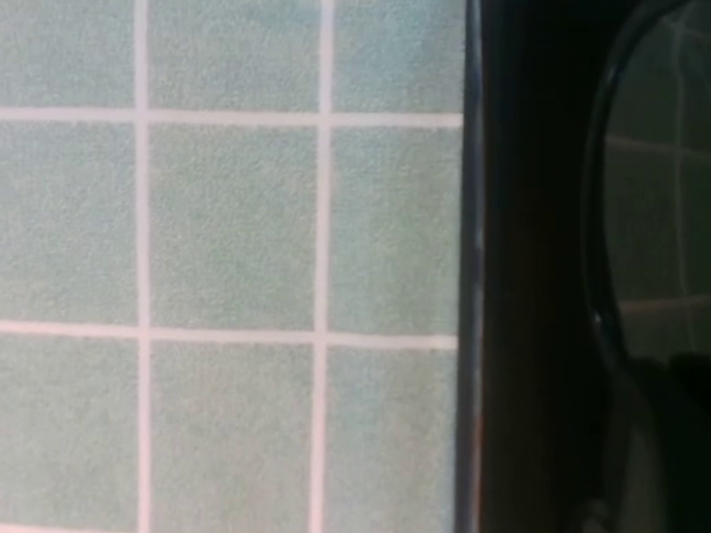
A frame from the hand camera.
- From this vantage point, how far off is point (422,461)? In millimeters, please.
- approximately 203 millimeters
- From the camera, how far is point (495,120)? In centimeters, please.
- approximately 17.9 centimeters
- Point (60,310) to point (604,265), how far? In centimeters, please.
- approximately 13.0 centimeters
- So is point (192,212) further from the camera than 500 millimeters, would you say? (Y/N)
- N
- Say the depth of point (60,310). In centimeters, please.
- approximately 21.2 centimeters
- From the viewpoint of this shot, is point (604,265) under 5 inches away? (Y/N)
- N
